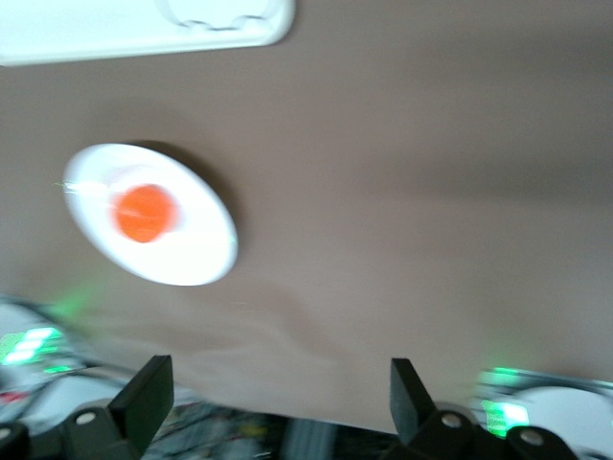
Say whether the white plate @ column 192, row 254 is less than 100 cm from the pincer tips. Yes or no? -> yes
